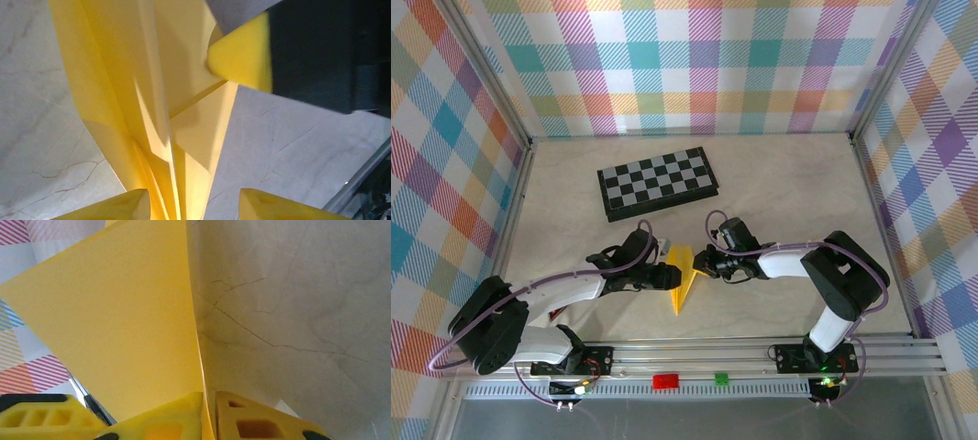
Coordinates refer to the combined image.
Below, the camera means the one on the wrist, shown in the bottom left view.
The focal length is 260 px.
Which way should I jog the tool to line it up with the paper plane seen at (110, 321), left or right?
Left.
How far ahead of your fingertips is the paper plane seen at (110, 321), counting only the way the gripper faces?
~2.9 centimetres.
